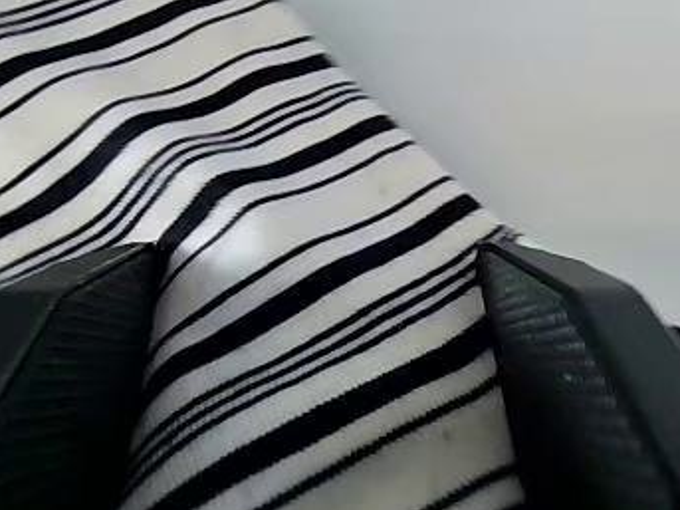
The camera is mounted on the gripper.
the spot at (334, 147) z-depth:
11.5 cm
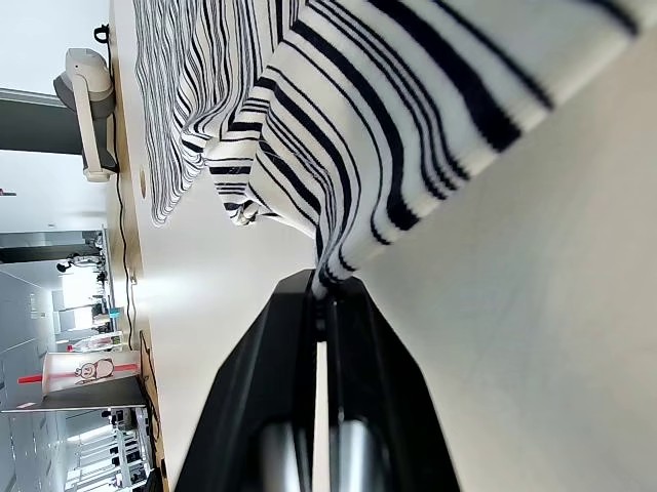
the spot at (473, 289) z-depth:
7.7 cm
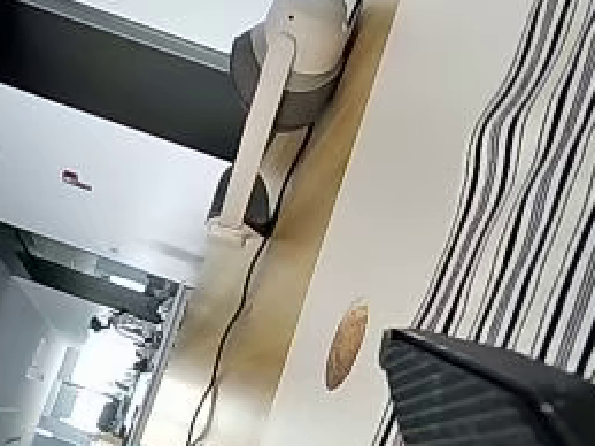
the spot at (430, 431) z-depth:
8.9 cm
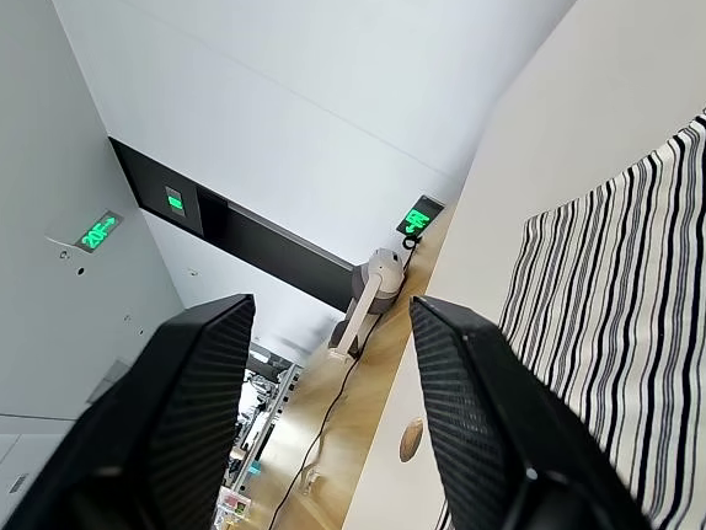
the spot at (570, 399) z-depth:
22.5 cm
